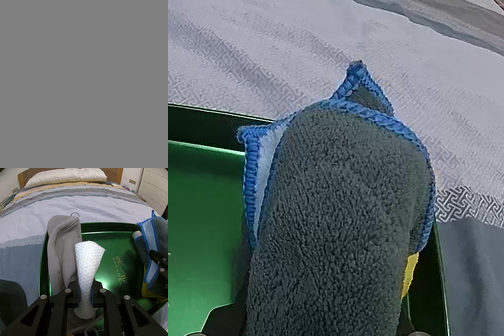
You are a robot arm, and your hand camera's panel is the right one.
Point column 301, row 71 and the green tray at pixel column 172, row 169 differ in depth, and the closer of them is the green tray at pixel column 172, row 169.
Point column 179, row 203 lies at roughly 17.1 centimetres from the camera.
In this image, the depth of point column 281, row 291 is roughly 7.0 centimetres.
